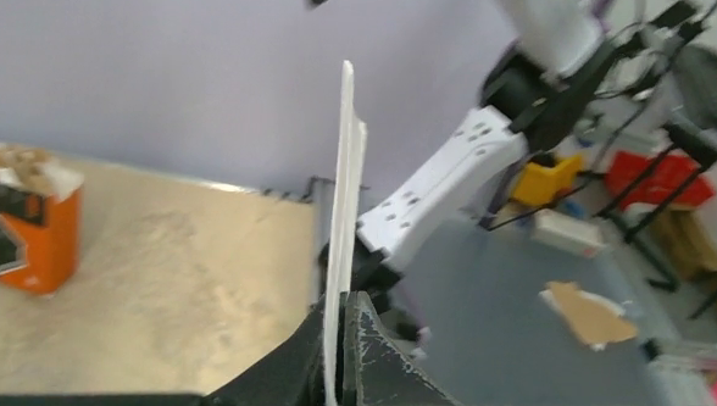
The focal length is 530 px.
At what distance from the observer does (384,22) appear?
0.715 m

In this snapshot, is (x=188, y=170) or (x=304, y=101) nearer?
(x=304, y=101)

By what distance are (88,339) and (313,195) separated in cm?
39.7

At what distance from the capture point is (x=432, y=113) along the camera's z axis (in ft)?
2.658

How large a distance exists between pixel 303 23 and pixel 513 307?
19.82 inches

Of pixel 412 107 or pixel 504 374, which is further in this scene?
pixel 412 107

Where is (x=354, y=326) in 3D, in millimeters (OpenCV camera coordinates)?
(-1, 27, 116)

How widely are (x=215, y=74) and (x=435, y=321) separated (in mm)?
464

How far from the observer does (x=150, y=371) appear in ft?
1.825

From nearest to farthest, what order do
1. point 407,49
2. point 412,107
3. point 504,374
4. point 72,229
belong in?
point 72,229 < point 504,374 < point 407,49 < point 412,107

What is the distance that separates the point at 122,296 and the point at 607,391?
0.633 meters

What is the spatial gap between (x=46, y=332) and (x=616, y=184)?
107.74 inches

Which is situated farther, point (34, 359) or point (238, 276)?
point (238, 276)

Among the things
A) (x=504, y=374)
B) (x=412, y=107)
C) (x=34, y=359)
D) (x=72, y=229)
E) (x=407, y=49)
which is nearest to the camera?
(x=34, y=359)

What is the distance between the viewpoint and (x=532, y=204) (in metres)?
0.964

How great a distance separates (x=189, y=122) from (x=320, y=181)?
0.223 m

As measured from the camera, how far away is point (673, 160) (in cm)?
247.2

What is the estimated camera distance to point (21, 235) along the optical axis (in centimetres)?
55.0

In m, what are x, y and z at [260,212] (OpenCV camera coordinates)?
(-0.147, 0.015, 0.795)

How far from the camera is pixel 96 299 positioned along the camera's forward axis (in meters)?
0.607

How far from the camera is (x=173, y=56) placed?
735mm

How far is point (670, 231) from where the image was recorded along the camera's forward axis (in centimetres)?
249.6

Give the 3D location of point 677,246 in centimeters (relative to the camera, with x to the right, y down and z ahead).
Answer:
(152.0, 20.9, 242.9)
